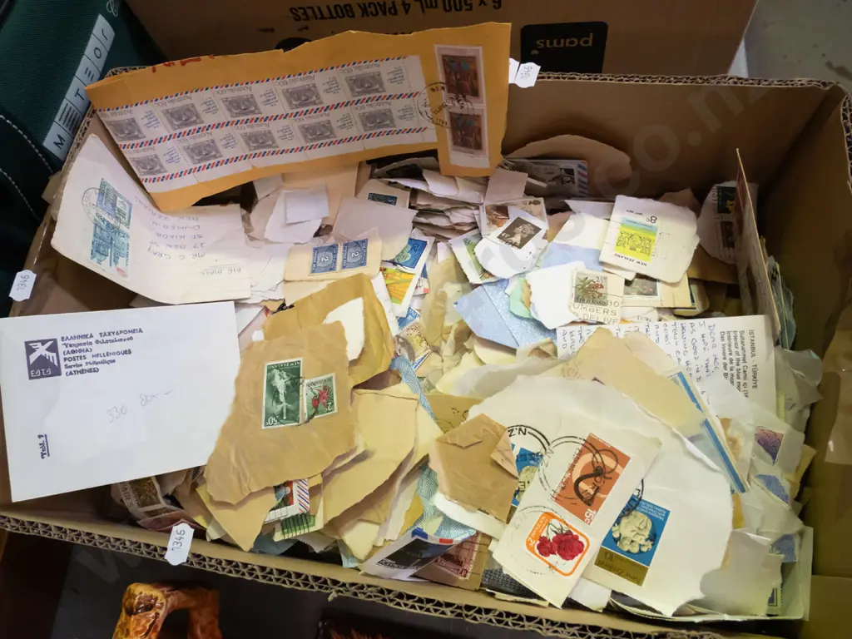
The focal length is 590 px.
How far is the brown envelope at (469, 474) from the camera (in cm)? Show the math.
Opposite edges: (480, 414), (481, 512)
Real span ≈ 5.2 cm
Span in pixels = √((481 − 480)² + (512 − 414)²) = 98 px
Depth = focal length × real span / span in pixels = 590 × 5.2 / 98 = 31.3 cm
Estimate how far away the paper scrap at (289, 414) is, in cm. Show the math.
Opposite edges: (339, 324), (214, 500)
Real span ≈ 13.0 cm
Span in pixels = √((339 − 214)² + (500 − 324)²) = 216 px
Depth = focal length × real span / span in pixels = 590 × 13.0 / 216 = 35.5 cm
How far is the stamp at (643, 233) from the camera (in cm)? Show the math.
Opposite edges: (608, 225), (695, 249)
Real span ≈ 5.2 cm
Span in pixels = √((695 − 608)² + (249 − 225)²) = 90 px
Depth = focal length × real span / span in pixels = 590 × 5.2 / 90 = 34.1 cm
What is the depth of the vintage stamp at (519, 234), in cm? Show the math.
Opposite edges: (496, 238), (542, 230)
Real span ≈ 2.9 cm
Span in pixels = √((542 − 496)² + (238 − 230)²) = 47 px
Depth = focal length × real span / span in pixels = 590 × 2.9 / 47 = 36.4 cm
